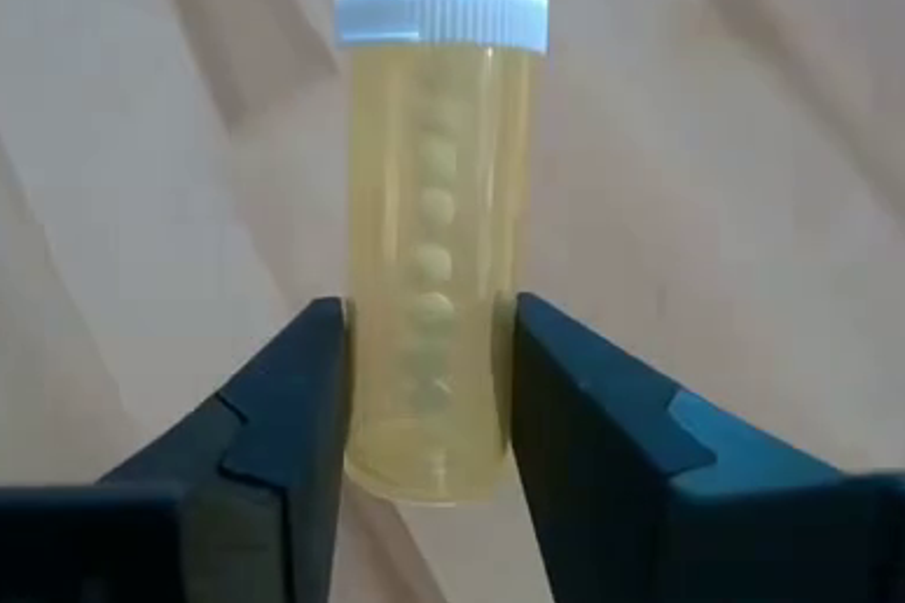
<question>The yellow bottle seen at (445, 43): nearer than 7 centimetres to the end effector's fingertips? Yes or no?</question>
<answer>yes</answer>
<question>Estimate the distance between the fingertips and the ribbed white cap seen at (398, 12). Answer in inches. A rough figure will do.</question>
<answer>2</answer>
